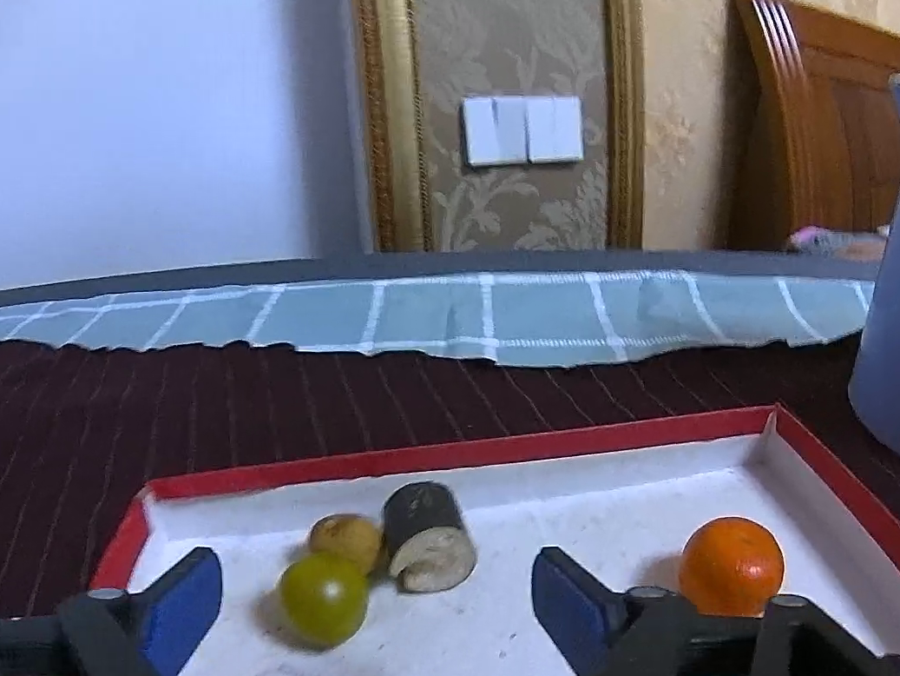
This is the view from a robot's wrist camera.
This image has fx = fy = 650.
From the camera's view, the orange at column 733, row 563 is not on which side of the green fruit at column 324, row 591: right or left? Left
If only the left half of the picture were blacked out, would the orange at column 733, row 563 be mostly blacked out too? No
